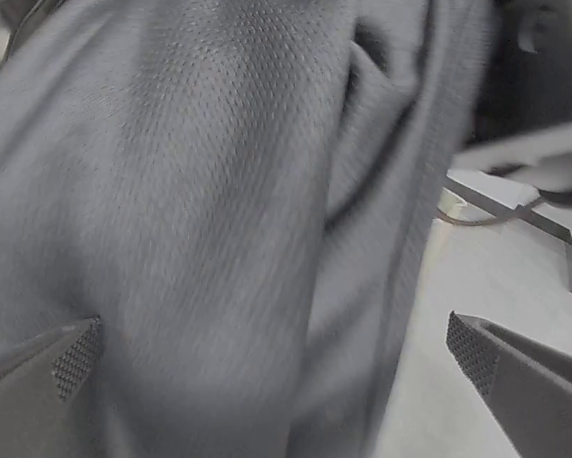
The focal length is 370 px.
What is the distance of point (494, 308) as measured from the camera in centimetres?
117.1

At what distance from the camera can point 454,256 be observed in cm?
145.8

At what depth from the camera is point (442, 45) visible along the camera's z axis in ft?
0.253

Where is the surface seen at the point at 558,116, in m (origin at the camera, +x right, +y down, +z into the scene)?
(0.059, -0.021, 0.065)

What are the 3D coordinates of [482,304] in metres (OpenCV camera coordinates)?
(0.656, 0.277, 1.176)

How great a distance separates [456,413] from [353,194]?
0.834m

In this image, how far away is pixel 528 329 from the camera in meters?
1.108

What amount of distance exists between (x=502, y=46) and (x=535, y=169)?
0.037 meters

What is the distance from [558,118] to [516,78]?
0.021 metres

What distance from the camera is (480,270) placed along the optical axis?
1414 millimetres

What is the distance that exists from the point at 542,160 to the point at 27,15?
472 mm

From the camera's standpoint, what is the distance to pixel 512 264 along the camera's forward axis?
157.0 centimetres

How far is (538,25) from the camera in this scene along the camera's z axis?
7.0cm

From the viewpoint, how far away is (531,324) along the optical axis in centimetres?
114.0

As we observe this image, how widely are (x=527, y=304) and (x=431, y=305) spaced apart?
0.512m

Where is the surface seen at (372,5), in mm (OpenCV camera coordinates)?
(22, -54, 77)

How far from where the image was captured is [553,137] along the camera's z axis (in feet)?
0.233
